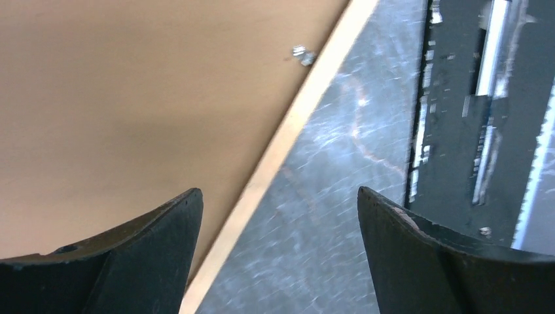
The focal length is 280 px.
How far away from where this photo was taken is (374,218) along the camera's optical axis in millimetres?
121

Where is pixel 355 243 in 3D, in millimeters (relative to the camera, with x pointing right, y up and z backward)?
(67, -78, -258)

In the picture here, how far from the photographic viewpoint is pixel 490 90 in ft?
0.748

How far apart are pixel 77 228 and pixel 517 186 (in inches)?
14.71

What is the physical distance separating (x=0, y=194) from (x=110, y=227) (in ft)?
0.235

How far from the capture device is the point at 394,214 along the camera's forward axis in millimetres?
101

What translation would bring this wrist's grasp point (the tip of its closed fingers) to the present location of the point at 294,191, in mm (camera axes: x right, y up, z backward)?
(12, -9, -83)

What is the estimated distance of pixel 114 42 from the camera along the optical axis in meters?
0.174

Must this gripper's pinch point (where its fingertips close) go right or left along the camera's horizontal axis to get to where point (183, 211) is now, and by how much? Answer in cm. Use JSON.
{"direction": "left", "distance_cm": 3.9}

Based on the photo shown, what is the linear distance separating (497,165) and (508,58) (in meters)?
0.091

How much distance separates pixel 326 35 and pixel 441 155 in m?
0.142

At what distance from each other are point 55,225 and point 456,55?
32.5cm

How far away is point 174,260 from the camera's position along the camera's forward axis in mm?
108

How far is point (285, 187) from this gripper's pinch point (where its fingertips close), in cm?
8.1

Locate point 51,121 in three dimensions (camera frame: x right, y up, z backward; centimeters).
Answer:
(-15.0, 2.4, -18.2)

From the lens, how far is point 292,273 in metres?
0.258

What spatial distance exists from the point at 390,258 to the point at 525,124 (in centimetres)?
22.9

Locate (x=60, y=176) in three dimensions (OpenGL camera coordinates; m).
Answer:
(-0.152, -0.013, -0.193)

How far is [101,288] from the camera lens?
6.5 cm

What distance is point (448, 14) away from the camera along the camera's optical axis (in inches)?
8.12

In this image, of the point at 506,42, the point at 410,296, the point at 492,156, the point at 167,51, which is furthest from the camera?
the point at 492,156

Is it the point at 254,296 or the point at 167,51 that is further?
the point at 254,296

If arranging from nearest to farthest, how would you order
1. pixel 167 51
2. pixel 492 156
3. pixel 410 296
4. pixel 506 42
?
pixel 410 296 → pixel 167 51 → pixel 506 42 → pixel 492 156

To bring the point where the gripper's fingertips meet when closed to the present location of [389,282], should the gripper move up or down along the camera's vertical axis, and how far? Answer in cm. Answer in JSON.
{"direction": "down", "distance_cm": 2.8}

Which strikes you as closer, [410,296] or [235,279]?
[410,296]

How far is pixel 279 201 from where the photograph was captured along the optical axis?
23.3 cm
